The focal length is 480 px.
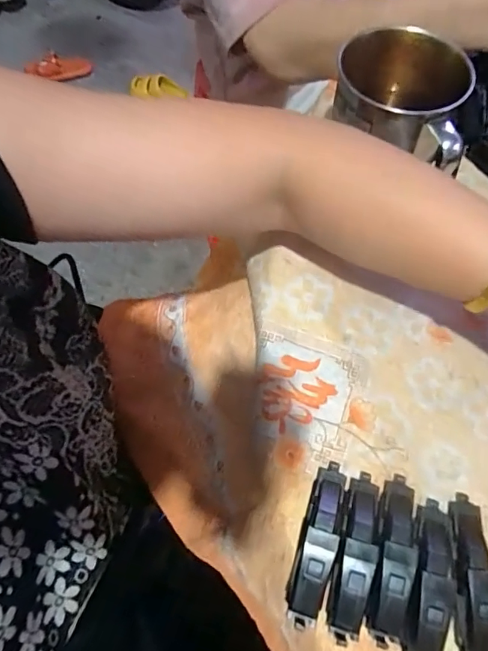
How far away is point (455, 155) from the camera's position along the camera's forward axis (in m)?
0.314

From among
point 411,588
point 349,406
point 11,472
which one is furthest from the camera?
point 349,406

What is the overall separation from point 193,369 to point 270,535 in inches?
5.92

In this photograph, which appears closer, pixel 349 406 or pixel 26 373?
pixel 26 373

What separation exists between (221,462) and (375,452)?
5.06 inches

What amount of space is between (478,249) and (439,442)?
12.5 centimetres

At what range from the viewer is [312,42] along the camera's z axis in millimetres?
431

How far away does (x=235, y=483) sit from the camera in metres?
0.362

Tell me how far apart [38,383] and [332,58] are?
0.366 m

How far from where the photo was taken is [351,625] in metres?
0.254

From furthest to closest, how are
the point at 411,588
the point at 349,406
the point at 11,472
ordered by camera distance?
1. the point at 349,406
2. the point at 11,472
3. the point at 411,588

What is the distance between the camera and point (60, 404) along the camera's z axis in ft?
0.968

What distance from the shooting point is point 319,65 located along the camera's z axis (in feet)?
1.415

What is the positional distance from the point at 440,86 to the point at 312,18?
14.7 centimetres

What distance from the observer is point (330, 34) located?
0.419m

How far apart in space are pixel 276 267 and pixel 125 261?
94.3 cm

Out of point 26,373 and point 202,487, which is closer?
point 26,373

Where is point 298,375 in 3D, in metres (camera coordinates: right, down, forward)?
(0.036, 0.033, 0.321)

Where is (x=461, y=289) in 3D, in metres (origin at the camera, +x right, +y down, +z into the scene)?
(0.127, -0.021, 0.273)

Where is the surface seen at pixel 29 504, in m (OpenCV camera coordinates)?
(-0.126, 0.104, 0.298)

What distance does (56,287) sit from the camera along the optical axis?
276 mm

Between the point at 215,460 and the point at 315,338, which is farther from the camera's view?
the point at 215,460

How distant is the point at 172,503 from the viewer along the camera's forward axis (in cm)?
42.7
